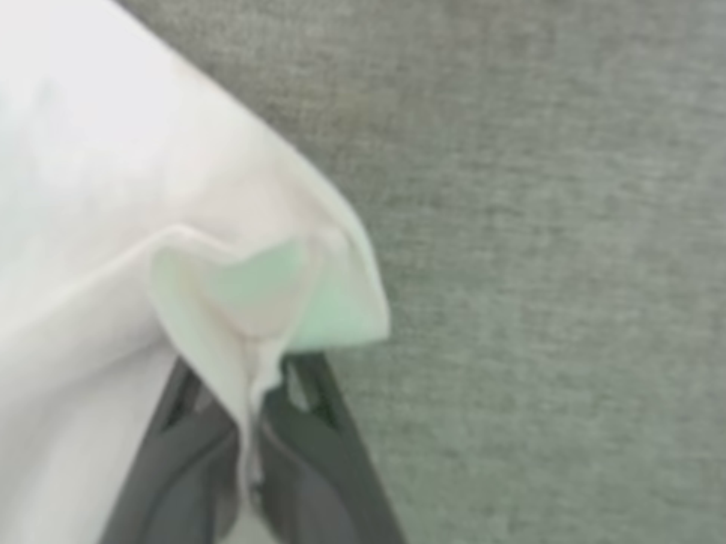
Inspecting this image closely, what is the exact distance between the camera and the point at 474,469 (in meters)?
0.124

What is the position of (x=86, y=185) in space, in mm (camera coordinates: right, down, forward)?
(-37, -12, 93)

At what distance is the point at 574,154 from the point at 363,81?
0.036 metres

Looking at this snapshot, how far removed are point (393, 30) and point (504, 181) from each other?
0.095 feet

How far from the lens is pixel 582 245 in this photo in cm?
12.3

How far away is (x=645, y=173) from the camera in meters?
0.124

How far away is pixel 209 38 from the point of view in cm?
10.5

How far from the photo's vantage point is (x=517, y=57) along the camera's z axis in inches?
4.61

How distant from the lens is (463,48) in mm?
115

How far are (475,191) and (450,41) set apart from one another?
2.3cm

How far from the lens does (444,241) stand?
0.388 feet

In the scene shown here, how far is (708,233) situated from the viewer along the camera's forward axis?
0.420 feet

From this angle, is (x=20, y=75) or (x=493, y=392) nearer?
(x=20, y=75)

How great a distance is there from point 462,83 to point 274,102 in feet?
0.095

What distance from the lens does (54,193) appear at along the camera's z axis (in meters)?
0.092

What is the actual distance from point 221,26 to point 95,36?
0.066 feet

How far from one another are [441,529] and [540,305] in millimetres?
40

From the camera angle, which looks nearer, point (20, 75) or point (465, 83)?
point (20, 75)

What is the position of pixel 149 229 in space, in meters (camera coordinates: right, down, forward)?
(-0.028, -0.006, 0.094)

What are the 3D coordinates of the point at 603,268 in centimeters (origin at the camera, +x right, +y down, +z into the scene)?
(3.8, -0.1, 12.5)
